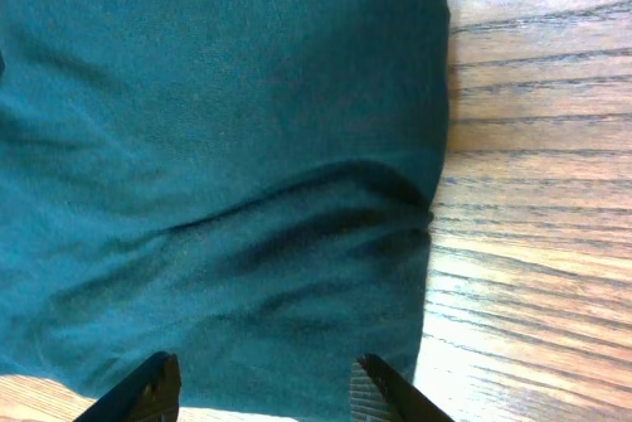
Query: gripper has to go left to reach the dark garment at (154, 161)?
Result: yes
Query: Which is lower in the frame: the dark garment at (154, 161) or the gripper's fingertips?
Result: the gripper's fingertips
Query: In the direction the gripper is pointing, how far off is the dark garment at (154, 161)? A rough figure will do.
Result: 3 in
